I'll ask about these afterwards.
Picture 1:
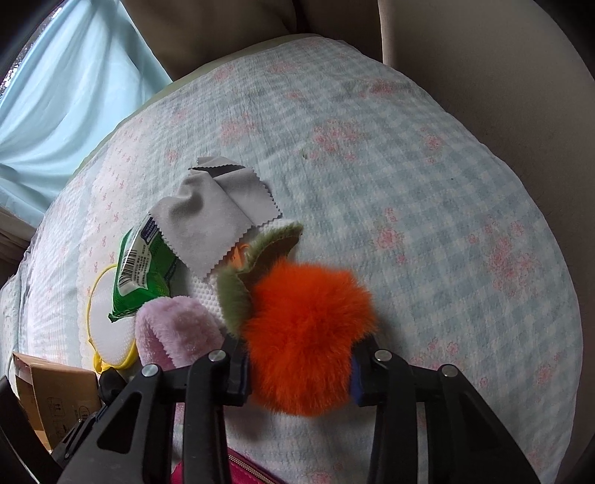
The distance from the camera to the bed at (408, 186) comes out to 146mm.
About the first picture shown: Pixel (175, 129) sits 263mm from the camera.
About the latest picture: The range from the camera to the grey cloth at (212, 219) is 158mm.
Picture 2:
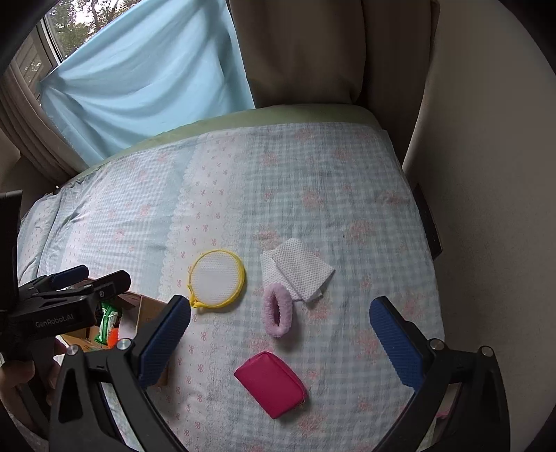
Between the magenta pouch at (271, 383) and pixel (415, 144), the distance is 771mm.
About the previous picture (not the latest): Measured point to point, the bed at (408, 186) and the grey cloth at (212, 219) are 145mm apart.
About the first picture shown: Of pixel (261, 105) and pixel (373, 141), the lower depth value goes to pixel (373, 141).
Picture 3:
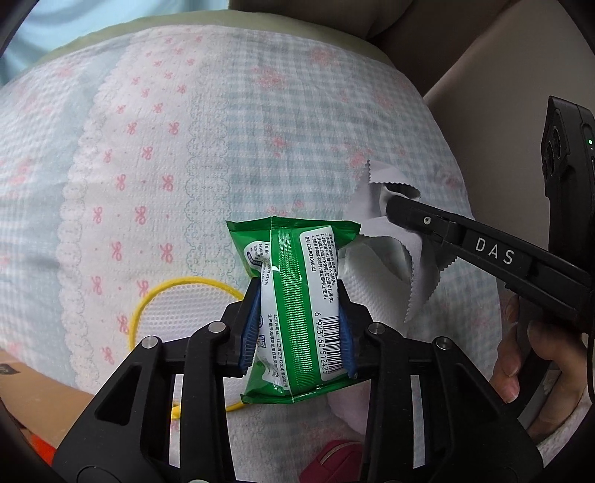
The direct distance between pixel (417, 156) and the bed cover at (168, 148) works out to 329mm.
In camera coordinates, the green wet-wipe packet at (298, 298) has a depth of 99mm.
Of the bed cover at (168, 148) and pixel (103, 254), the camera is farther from the bed cover at (168, 148).
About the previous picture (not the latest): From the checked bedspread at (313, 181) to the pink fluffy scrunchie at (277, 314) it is 275mm.
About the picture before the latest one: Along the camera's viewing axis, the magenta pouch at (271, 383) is 248mm out.
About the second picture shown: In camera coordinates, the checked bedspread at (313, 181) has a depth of 432mm.
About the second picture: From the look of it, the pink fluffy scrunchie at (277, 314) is 299mm from the camera.
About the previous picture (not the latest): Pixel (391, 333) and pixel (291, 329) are 257mm apart.
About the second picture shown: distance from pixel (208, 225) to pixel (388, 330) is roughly 404mm
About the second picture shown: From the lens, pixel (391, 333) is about 82mm away.
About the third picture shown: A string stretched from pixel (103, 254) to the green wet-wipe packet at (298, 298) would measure 177mm.
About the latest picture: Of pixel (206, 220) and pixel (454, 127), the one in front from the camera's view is pixel (206, 220).
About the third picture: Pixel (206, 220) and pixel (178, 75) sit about 212mm from each other.
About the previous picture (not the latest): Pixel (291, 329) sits 316mm from the camera.
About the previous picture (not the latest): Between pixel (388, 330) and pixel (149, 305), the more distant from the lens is pixel (149, 305).
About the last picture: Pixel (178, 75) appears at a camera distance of 218mm.
